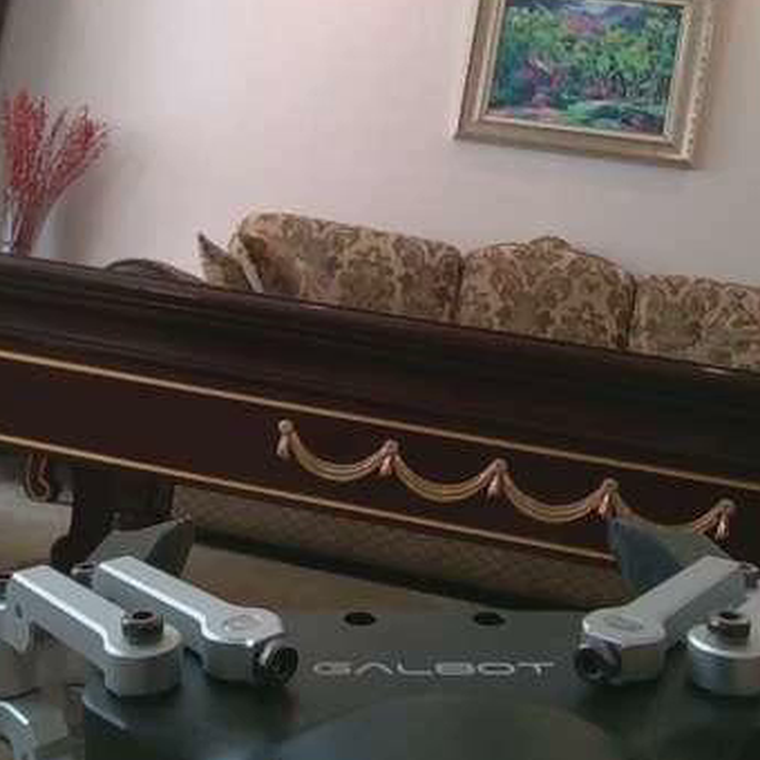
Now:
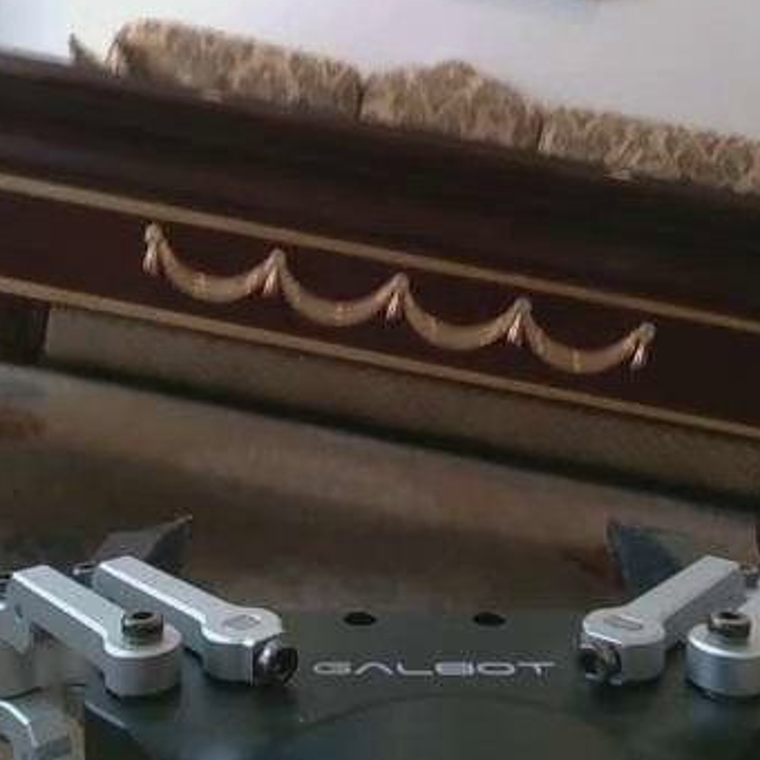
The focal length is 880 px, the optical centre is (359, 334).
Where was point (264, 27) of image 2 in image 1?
[369, 214]
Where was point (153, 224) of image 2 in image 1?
[284, 418]
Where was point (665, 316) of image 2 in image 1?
[743, 491]
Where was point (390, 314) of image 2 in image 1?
[491, 492]
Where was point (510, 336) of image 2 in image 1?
[600, 512]
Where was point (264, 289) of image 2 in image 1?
[380, 472]
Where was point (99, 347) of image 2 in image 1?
[221, 515]
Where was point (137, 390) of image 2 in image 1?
[255, 555]
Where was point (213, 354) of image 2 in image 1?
[327, 521]
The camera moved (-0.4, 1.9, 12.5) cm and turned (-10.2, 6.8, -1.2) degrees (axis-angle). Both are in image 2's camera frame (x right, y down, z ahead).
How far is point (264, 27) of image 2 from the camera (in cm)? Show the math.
Same point in image 1: (369, 214)
Lens distortion: small
With the camera's turn undone = (369, 214) rotated by (10.2, -6.8, 1.2) degrees = (266, 46)
Parallax in y = 46 - 27 = 19 px
Pixels from centre = 46 - 334 = -288 px
Depth = (focal length × move down - pixels from centre × move ahead) / parallax = (880 × 1.9 - (-288) × 12.5) / 19 = (1672 - (-3600)) / 19 = 5272 / 19 = 277.5 cm
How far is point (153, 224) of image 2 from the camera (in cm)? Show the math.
Same point in image 1: (284, 418)
Lens distortion: small
With the camera's turn undone = (284, 418) rotated by (10.2, -6.8, 1.2) degrees = (177, 258)
Parallax in y = 258 - 224 = 34 px
Pixels from centre = 258 - 334 = -76 px
Depth = (focal length × move down - pixels from centre × move ahead) / parallax = (880 × 1.9 - (-76) × 12.5) / 34 = (1672 - (-950)) / 34 = 2622 / 34 = 77.1 cm
